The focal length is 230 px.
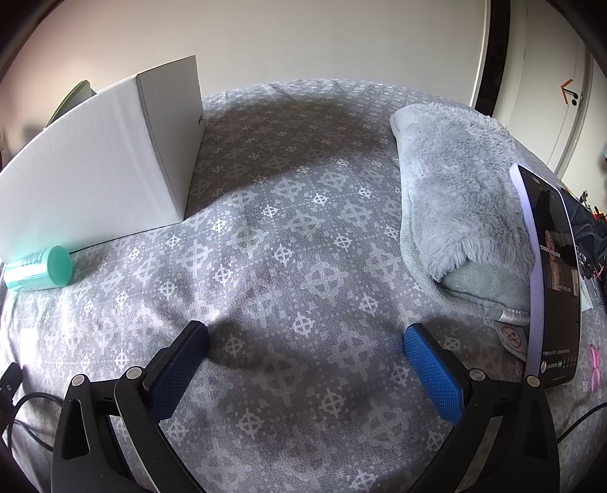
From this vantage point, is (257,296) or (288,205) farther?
(288,205)

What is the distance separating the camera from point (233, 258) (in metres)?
0.163

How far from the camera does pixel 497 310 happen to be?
0.383ft

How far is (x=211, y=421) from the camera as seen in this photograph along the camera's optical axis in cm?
10.0

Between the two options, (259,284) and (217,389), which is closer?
(217,389)

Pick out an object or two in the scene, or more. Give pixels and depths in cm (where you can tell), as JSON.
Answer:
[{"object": "phone", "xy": [550, 277]}, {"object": "box", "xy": [103, 167]}, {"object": "folded grey fleece", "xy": [459, 212], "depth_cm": 12.0}]

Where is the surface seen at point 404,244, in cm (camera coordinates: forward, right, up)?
(14.2, 6.5, 0.7)

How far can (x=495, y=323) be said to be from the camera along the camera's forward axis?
0.123 metres

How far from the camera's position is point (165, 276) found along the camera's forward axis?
15.6 centimetres

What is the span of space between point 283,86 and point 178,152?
0.411 metres

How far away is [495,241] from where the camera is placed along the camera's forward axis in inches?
3.99

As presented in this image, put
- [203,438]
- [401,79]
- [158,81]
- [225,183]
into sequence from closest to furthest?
[203,438]
[158,81]
[225,183]
[401,79]

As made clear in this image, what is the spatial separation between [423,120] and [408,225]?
150 millimetres

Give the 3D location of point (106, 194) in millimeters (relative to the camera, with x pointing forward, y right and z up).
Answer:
(146, -172, 54)

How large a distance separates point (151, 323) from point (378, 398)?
6.02 inches

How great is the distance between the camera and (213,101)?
0.411 m

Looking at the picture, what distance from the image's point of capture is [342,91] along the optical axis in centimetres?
42.9

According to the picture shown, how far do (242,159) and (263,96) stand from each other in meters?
0.266
